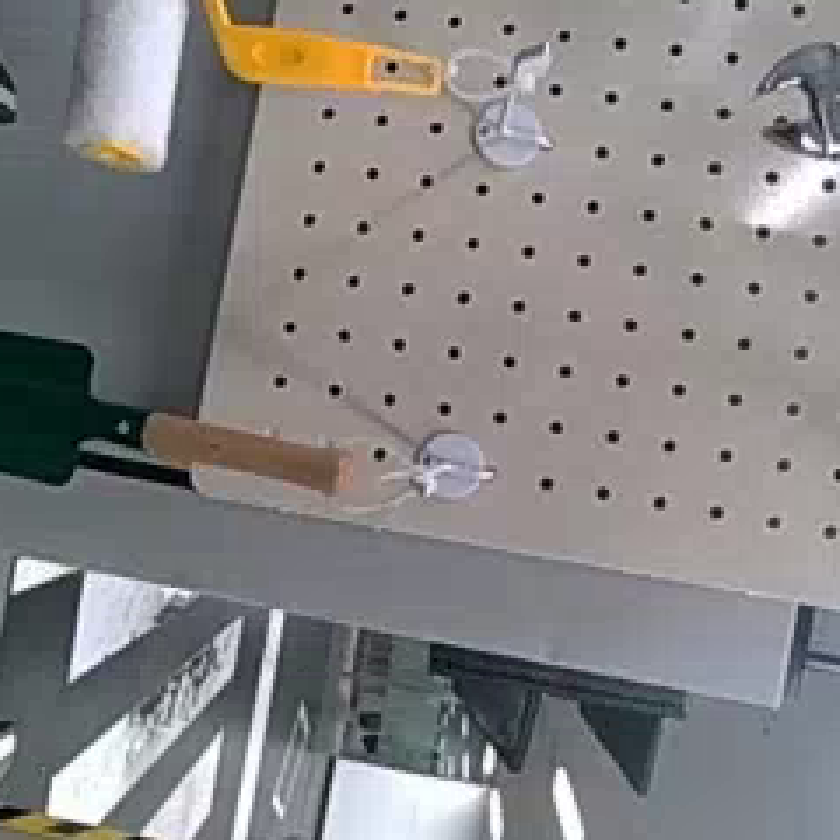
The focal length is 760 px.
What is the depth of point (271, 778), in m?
4.485
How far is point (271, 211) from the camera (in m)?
0.401
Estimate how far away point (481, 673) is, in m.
2.070
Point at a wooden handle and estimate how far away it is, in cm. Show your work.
Location: (187, 442)
Opposite edges: (146, 435), (349, 476)
Size in the image = √((349 − 146)² + (476 − 435)²) = 207 px
Physical size ≈ 8.8 cm
Depth = focal length × physical size / size in the image = 760 × 8.8 / 207 = 32.3 cm
